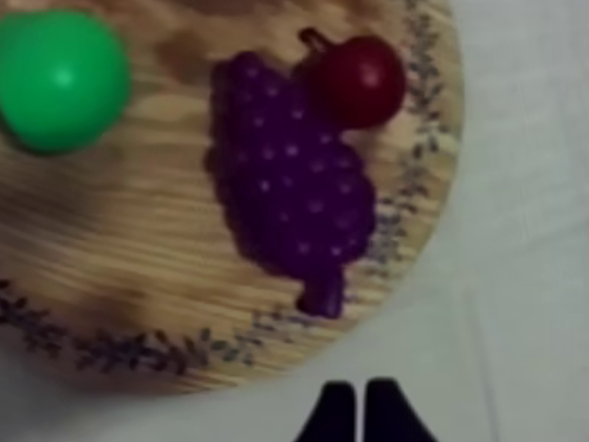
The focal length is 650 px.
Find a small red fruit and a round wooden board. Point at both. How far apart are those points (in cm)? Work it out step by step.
Small red fruit: at (353, 68), depth ≈ 31.1 cm
Round wooden board: at (79, 244), depth ≈ 32.0 cm
Offset across the image ≈ 16.7 cm
Depth offset = 32.0 - 31.1 = 0.9 cm
Distance = √(offset across the image² + depth offset²) = √(16.7² + 0.9²) = 16.7 cm
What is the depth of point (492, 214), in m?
0.394
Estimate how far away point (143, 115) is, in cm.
32.4
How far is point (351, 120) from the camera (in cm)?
32.3
